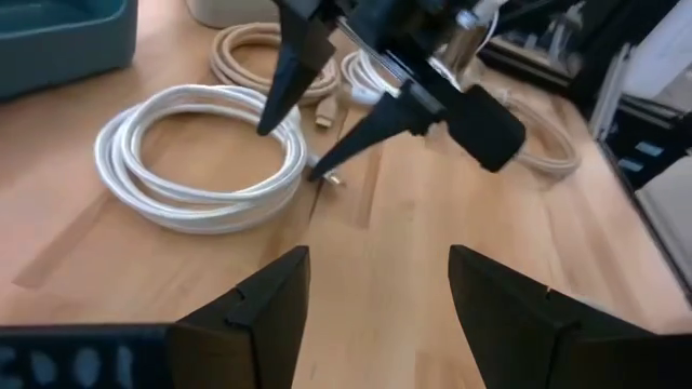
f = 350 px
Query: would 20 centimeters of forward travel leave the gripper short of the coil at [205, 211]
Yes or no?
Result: No
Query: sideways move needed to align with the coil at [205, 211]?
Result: 10.2 centimeters to the left
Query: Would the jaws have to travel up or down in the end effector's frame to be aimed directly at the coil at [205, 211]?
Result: Down
